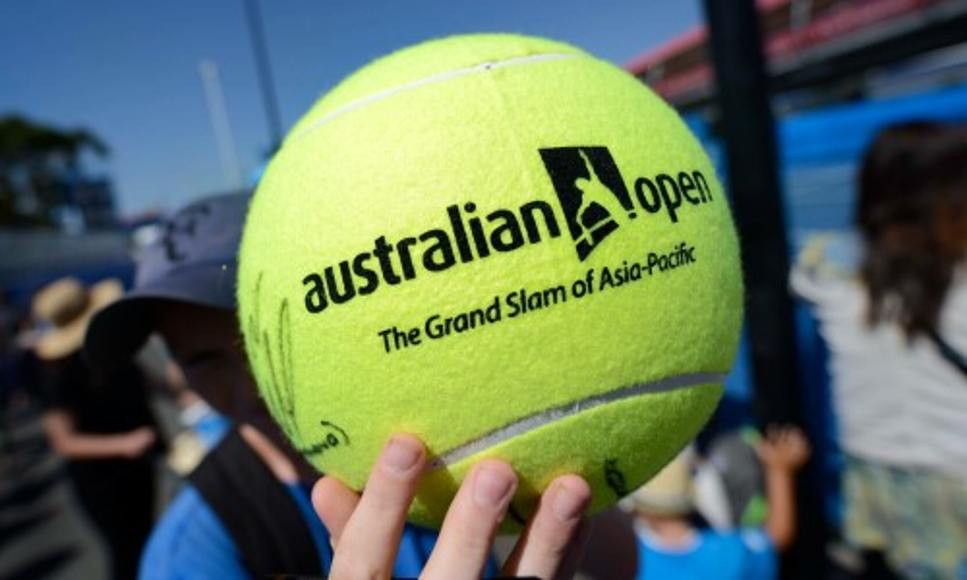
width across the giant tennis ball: 8.7 inches.
